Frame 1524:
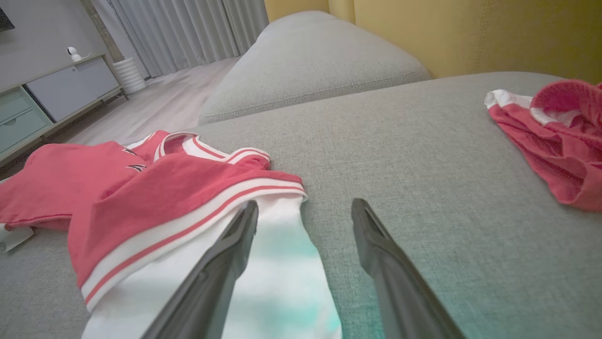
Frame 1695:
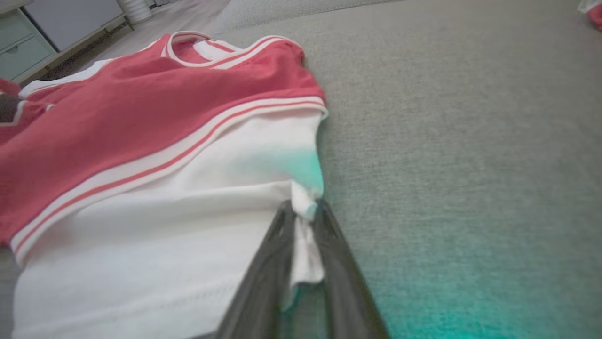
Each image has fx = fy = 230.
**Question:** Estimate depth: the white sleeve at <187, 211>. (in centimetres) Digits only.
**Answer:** 9.7

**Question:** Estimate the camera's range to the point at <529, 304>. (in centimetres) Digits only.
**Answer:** 6.6

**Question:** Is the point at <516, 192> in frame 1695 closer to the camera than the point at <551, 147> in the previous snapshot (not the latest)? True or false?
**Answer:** True.

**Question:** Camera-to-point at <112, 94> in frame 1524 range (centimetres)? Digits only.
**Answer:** 232.4

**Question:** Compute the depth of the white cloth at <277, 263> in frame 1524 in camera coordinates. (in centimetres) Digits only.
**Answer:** 13.1

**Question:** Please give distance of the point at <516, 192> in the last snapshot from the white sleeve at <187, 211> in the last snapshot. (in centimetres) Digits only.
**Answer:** 13.0

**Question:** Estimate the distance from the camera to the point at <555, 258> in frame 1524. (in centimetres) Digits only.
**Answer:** 11.1

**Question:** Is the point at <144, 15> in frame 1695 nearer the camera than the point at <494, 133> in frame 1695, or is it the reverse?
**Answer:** point at <494, 133> in frame 1695

